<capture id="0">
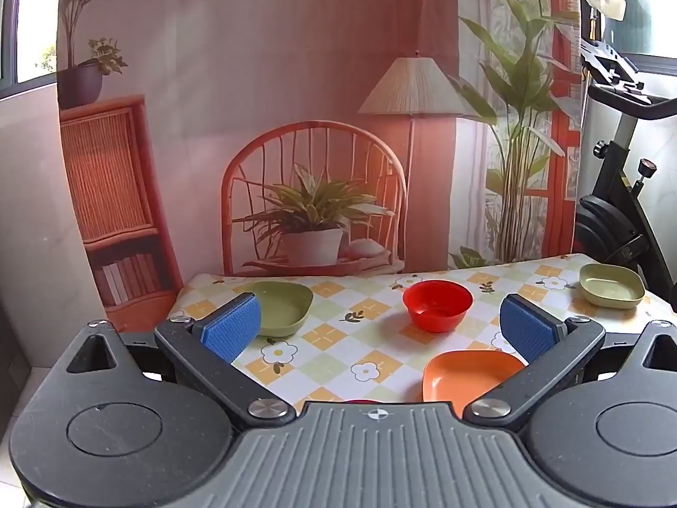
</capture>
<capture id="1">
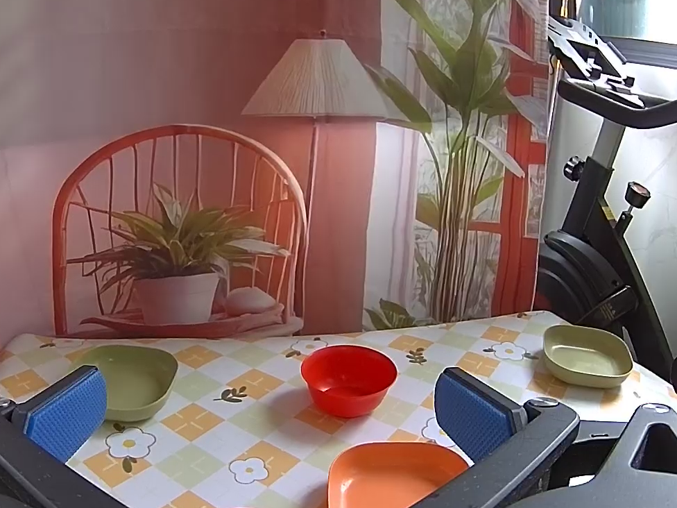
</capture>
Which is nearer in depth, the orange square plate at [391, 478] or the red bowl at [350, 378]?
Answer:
orange square plate
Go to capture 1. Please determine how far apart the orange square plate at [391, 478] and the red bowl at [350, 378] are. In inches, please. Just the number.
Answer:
7.1
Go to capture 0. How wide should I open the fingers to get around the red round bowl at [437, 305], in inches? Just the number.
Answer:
4.5
